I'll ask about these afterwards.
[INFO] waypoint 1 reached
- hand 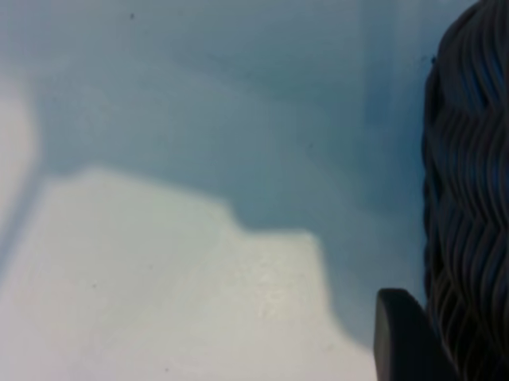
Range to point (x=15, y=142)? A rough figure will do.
10 cm

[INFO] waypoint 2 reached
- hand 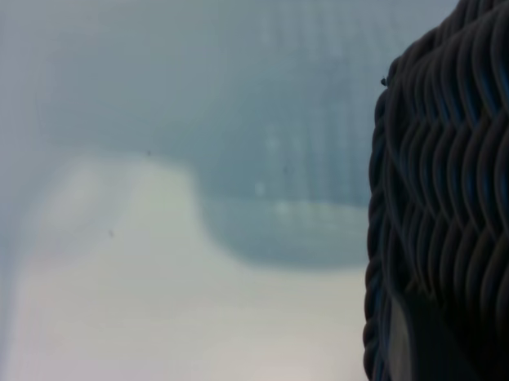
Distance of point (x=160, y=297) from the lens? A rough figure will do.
22 cm

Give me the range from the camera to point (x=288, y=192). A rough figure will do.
23 cm

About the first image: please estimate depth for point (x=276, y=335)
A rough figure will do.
12 cm

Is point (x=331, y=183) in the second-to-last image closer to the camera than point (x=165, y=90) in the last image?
Yep

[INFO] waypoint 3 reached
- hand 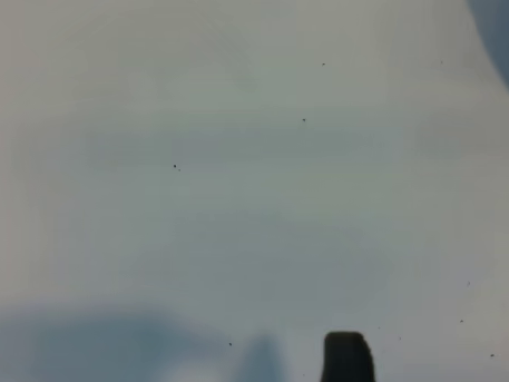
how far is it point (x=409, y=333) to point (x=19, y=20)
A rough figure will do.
28 cm

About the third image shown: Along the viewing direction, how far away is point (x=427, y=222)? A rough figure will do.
29 cm

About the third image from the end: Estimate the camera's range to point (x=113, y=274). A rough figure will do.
11 cm

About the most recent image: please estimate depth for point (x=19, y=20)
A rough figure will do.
35 cm

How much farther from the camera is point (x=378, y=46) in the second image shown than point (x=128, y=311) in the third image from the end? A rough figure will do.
12 cm

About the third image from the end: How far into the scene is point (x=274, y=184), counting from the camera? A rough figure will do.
10 cm

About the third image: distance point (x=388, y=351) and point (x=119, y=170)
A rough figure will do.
16 cm

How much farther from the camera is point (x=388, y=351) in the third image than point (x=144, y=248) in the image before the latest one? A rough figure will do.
4 cm

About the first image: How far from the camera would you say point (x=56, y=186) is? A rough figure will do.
10 cm

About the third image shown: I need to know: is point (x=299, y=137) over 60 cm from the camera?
Nope

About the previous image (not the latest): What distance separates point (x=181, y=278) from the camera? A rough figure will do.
22 cm

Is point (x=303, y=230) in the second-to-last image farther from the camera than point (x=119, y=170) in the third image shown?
Nope

